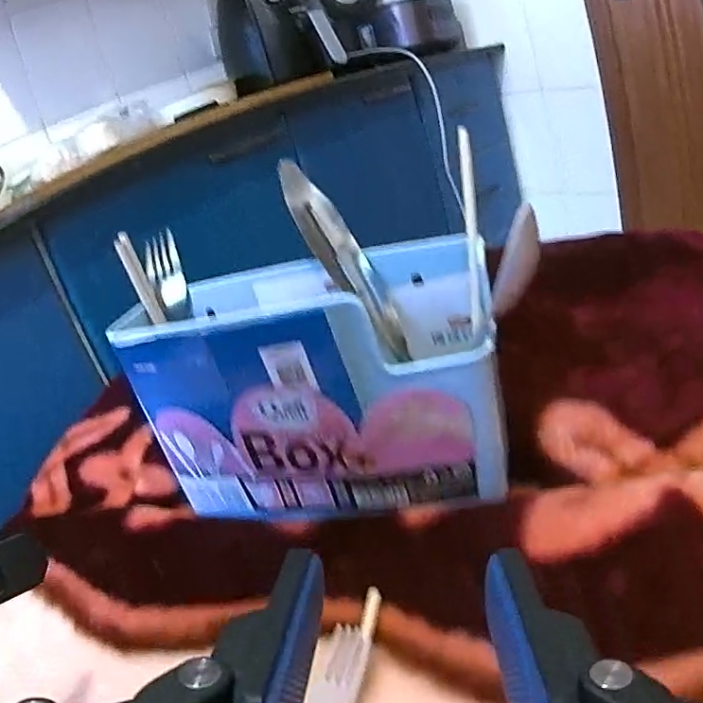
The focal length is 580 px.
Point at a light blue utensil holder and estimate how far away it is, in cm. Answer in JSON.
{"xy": [275, 399], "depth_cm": 25.5}
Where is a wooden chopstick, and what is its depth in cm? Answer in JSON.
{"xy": [370, 605], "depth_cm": 23.4}
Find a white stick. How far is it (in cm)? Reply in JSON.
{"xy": [144, 289], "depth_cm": 30.3}
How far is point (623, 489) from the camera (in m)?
0.253
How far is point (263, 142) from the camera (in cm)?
86.2
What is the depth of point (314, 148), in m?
0.947
